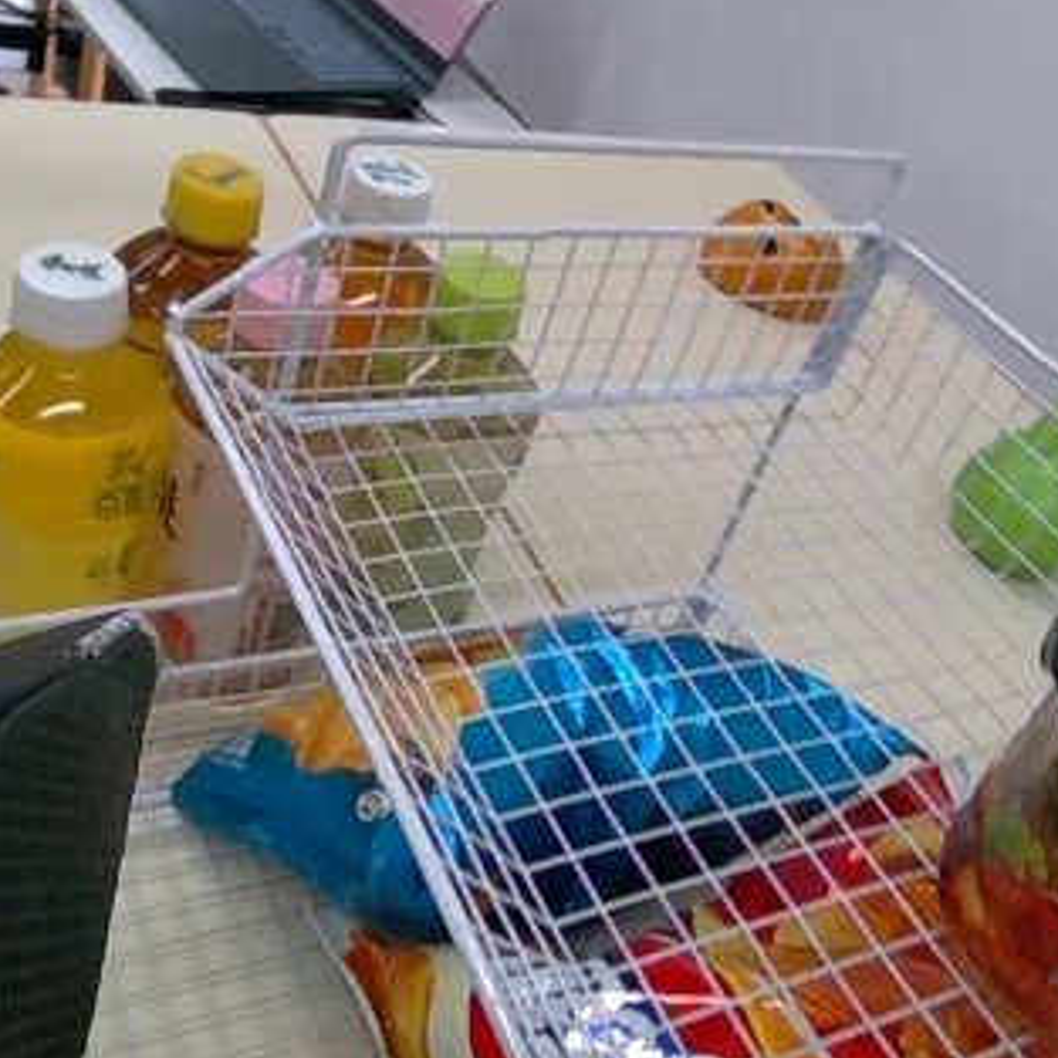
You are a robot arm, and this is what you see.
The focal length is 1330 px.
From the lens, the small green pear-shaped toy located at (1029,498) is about 0.559 metres away.
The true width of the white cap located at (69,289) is 0.028 metres.
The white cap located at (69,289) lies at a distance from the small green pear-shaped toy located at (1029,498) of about 0.403 metres.
